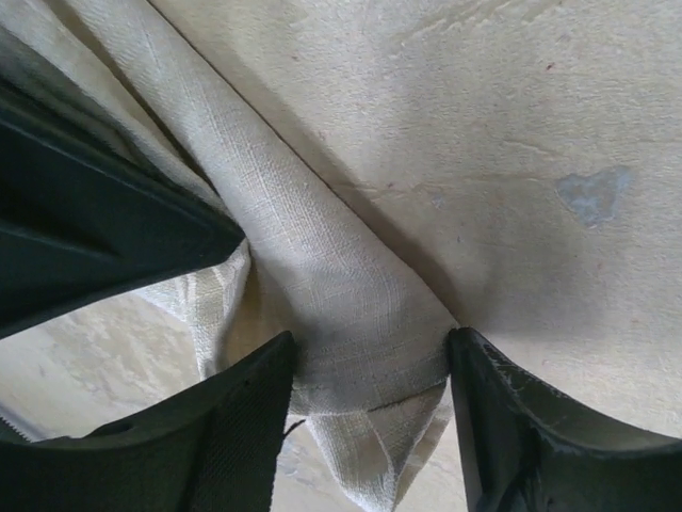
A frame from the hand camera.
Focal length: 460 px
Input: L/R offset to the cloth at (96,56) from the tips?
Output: left by 8.1 cm
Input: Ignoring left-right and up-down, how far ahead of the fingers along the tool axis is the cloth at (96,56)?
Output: about 5.0 cm
